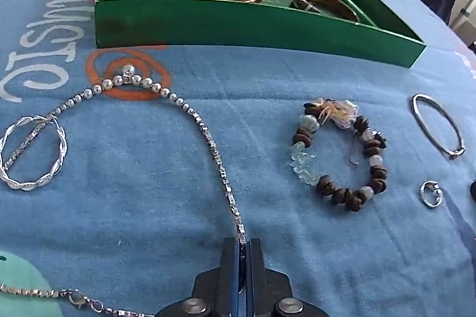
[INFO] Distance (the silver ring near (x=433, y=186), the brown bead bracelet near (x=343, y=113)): 0.083 m
